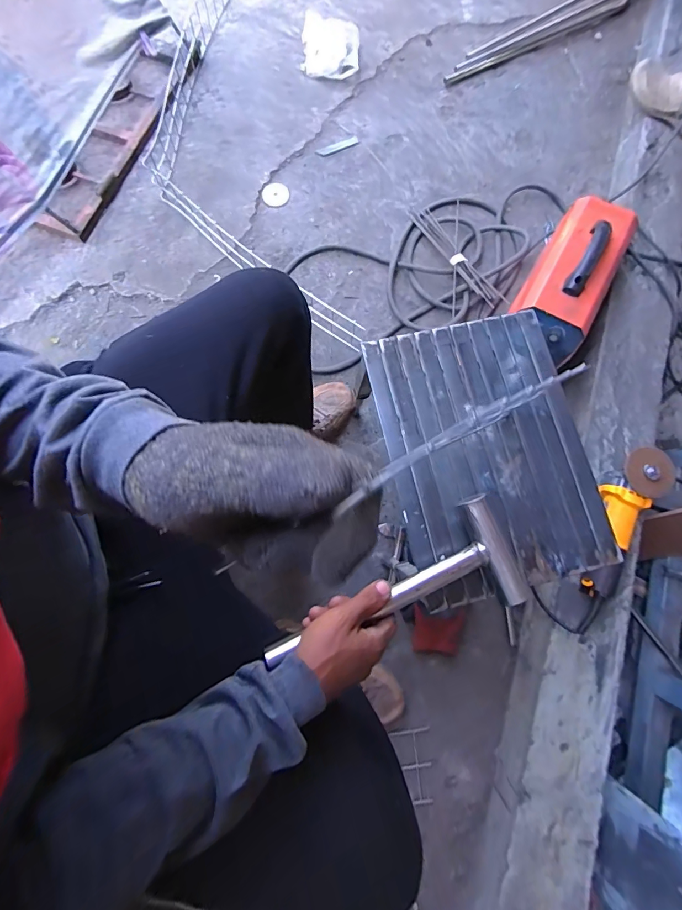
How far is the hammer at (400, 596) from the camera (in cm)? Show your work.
Edge pixels: (266, 667), (510, 545)
Physical span across the view: about 29.7 cm
Apparent span = sqrt((510 - 266)^2 + (667 - 545)^2) = 273 px
Focal length: about 410 px
Depth = focal length * physical span / apparent span = 410 * 29.7 / 273 = 44.6 cm
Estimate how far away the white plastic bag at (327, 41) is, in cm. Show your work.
Edge pixels: (330, 17), (330, 80)
Physical span across the view: about 18.1 cm
Apparent span = 80 - 17 = 63 px
Depth = focal length * physical span / apparent span = 410 * 18.1 / 63 = 117.8 cm
